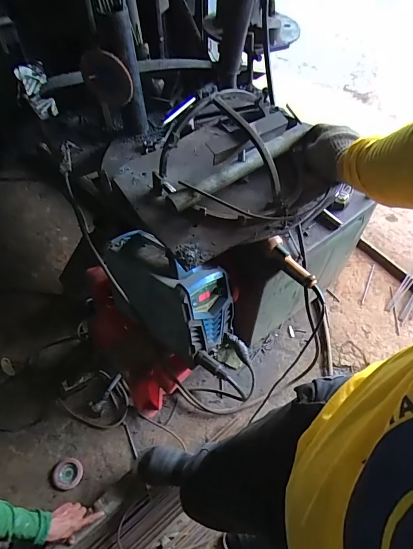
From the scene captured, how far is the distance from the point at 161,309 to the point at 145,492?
581 millimetres

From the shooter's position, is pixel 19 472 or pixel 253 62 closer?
pixel 253 62

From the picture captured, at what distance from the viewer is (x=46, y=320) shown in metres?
1.403

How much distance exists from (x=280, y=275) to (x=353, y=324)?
62.5 cm

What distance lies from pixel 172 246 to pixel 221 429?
0.842 metres

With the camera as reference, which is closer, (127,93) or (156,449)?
(127,93)

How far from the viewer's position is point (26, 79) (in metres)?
1.474

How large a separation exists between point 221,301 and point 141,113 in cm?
47.6

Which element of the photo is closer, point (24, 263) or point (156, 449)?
point (156, 449)

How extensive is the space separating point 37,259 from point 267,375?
1019 millimetres

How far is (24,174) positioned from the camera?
1.778m

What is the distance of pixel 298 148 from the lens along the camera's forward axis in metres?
0.654

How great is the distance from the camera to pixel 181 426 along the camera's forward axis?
1176mm

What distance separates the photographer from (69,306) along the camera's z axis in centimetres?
139.6

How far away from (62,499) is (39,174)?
1.426 m

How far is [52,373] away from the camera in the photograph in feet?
4.316

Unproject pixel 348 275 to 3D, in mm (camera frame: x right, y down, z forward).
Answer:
(596, 6, 1514)

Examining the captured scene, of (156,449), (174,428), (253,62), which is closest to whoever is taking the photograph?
(253,62)

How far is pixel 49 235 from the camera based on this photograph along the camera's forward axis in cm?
161.0

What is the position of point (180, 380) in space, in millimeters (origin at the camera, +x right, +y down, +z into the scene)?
(-71, 285, 964)

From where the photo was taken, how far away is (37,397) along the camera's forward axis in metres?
1.287

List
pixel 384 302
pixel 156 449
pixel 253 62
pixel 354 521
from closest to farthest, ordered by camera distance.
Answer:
pixel 354 521 → pixel 253 62 → pixel 156 449 → pixel 384 302

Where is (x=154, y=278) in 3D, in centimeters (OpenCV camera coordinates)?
(-12.9, 1.0, 89.8)
